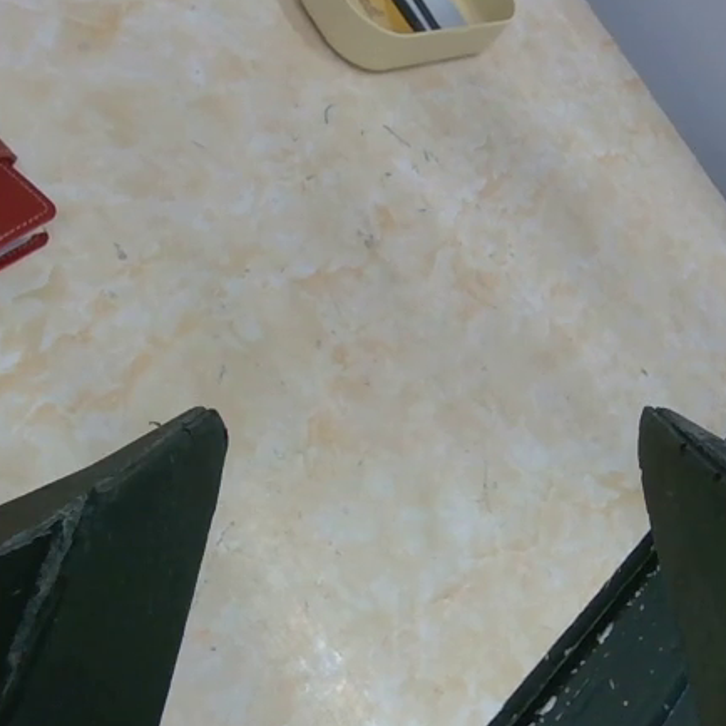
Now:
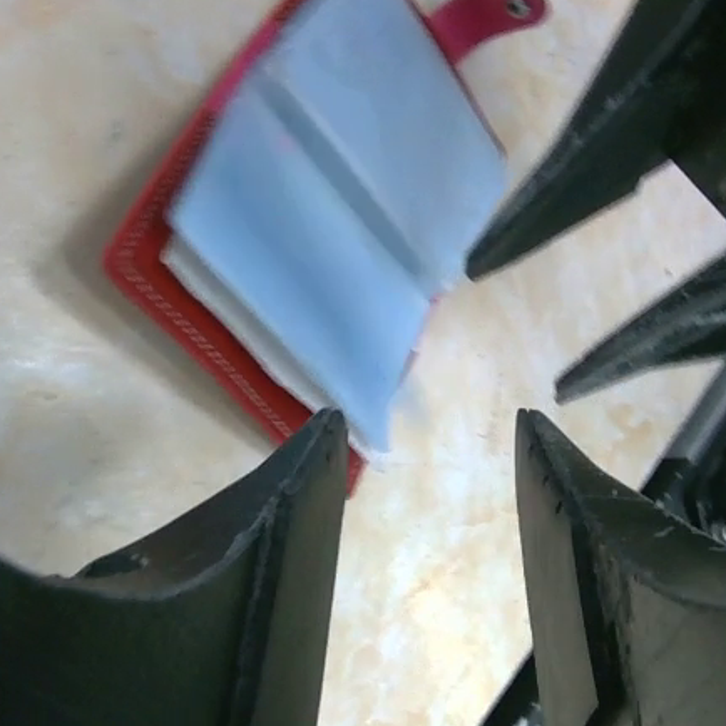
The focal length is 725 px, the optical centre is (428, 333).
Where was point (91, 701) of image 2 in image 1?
on the gripper
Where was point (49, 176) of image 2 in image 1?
[196, 397]
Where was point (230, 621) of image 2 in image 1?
on the gripper
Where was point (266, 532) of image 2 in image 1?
on the gripper
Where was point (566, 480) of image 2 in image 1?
on the gripper
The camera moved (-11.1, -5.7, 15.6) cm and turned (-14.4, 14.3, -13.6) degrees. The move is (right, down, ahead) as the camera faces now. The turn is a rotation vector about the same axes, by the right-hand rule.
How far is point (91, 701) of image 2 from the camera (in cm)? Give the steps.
In image 1: it moves with the camera, so can't triangulate
Depth ≈ 4.2 cm
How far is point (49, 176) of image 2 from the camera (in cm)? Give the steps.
In image 1: (196, 397)
Lens distortion: small
Without the rotation = (196, 397) rotated by (14.4, -14.3, 13.6) degrees = (-19, 122)
Parallax in x = -19 - 49 = -68 px
Pixels from centre = -19 - 428 = -447 px
Depth = (focal length * move right - pixels from centre * move ahead) / parallax = (725 * (-11.1) - (-447) * 15.6) / (-68) = (-8047.5 - (-6973.2)) / (-68) = -1074.3 / (-68) = 15.8 cm
